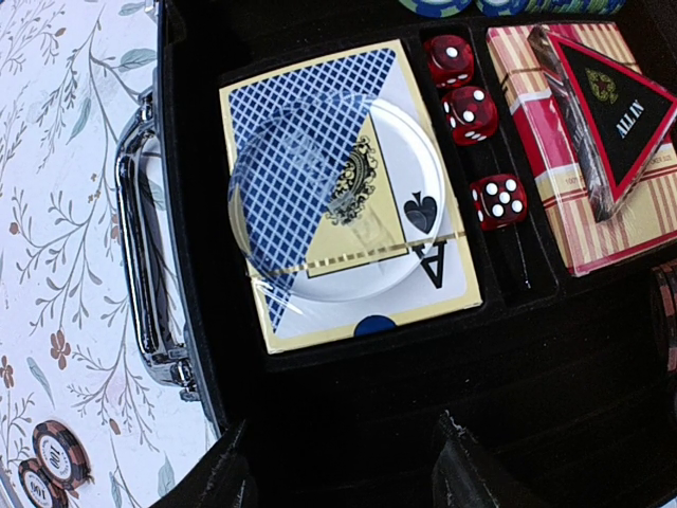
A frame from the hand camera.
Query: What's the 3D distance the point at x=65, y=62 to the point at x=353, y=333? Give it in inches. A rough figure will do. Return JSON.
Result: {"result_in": 9}
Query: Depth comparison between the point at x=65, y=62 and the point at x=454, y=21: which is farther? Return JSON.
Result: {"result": "point at x=65, y=62"}
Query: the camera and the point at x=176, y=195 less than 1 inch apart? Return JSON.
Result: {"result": false}
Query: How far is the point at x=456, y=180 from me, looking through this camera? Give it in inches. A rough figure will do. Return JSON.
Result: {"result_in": 4}
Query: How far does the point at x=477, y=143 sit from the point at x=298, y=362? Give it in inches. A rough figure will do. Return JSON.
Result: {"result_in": 4}
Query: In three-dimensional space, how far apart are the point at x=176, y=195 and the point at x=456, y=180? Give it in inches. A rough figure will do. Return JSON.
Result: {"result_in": 3}
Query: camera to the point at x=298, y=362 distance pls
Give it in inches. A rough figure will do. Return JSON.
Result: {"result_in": 4}
